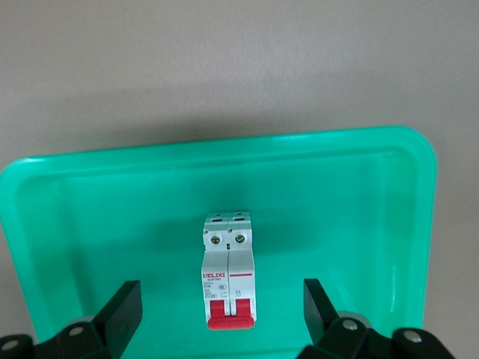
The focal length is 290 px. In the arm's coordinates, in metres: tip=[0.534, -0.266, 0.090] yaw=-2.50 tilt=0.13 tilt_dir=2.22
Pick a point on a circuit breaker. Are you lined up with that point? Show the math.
Circuit breaker: pixel (228, 270)
Spot straight below the gripper: (224, 254)
Error right in the image ~ 0.003 m
Error up in the image ~ -0.005 m
Image right, in the arm's axes = (cos(yaw), sin(yaw)) = (cos(-2.50), sin(-2.50)) = (-0.801, -0.598)
Image up, in the arm's axes = (-sin(yaw), cos(yaw)) = (0.598, -0.801)
Move = error right * image right + error up * image up = 0.003 * (-0.801, -0.598) + (-0.005) * (0.598, -0.801) = (-0.005, 0.002) m
Target = tip + move = (0.534, -0.266) + (-0.005, 0.002) = (0.529, -0.264) m
Distance to move = sqrt((-0.005)**2 + 0.002**2) = 0.005 m
Lined up (within 0.02 m)? 0.005 < 0.02, so yes
